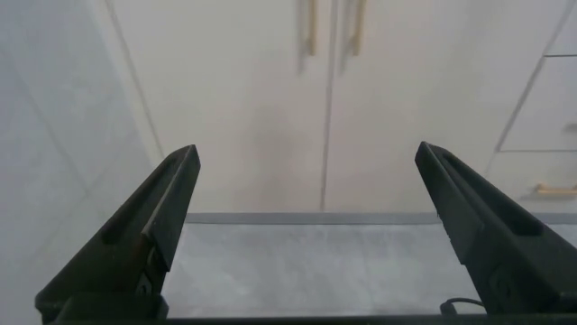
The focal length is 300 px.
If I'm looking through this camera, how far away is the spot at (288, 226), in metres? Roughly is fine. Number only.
0.93

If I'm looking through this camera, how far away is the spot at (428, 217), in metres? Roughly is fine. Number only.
0.91

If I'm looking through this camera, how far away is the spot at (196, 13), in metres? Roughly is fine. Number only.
0.52

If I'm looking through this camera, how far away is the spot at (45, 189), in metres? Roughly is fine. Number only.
0.48

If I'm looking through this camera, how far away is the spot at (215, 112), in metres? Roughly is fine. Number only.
0.64

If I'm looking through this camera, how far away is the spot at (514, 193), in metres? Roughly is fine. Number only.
0.78

